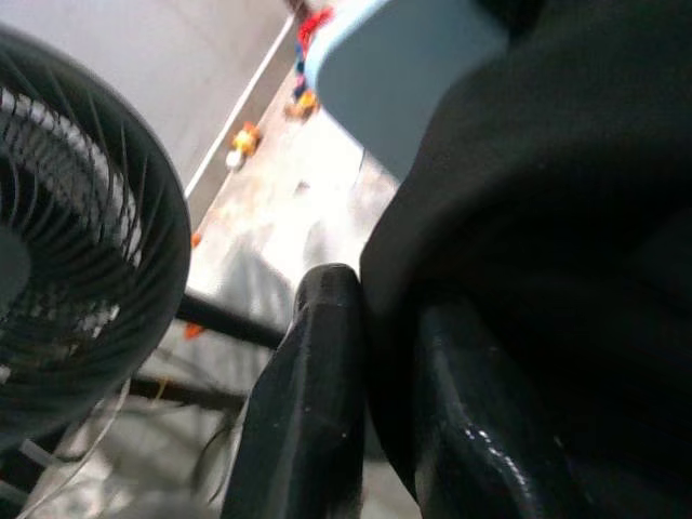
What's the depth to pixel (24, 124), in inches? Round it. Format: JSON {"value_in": 10}
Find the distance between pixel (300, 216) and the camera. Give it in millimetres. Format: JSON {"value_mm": 1125}
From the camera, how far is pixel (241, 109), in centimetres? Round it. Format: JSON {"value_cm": 124}
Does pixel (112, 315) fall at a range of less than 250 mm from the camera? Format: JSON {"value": false}
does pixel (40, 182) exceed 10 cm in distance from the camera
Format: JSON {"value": true}
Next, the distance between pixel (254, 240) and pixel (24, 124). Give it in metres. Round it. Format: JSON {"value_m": 0.92}
